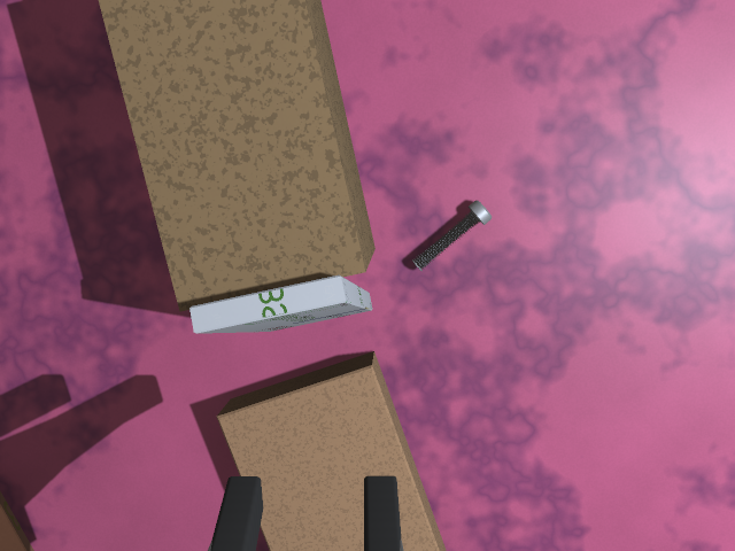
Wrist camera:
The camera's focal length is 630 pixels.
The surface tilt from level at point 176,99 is 0 degrees.
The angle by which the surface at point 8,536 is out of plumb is 61 degrees.
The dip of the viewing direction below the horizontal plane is 82 degrees.
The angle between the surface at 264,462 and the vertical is 90 degrees.
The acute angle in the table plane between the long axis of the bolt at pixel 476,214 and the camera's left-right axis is 41 degrees.
